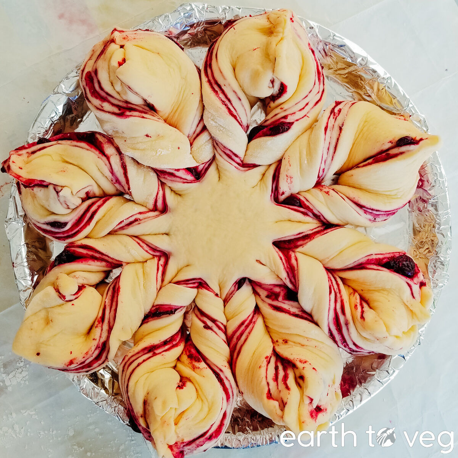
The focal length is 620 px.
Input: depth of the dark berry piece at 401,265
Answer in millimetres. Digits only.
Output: 388
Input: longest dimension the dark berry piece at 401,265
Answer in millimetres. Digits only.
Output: 21
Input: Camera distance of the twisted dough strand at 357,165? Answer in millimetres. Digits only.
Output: 407
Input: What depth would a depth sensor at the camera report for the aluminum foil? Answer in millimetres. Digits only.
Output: 452
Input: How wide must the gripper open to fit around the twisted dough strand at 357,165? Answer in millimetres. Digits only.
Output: 82
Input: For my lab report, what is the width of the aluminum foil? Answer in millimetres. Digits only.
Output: 312
